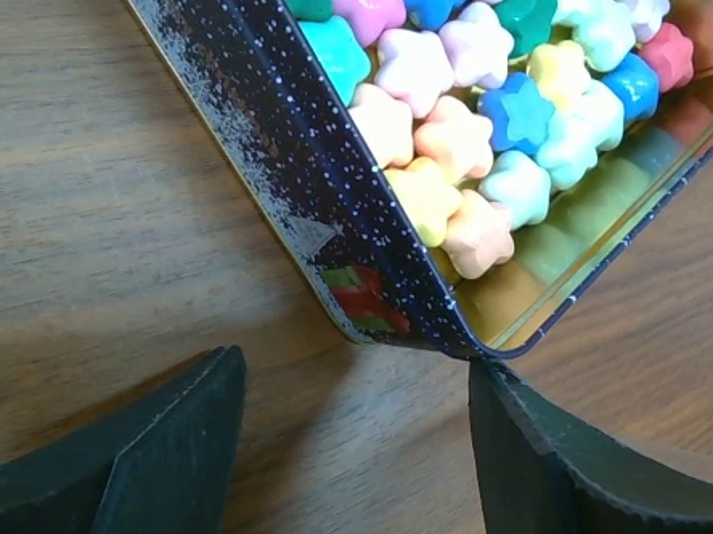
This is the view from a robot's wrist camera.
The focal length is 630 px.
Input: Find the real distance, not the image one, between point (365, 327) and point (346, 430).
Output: 3.3 cm
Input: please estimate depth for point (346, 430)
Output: 16.9 cm
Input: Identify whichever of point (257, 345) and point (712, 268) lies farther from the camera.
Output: point (712, 268)
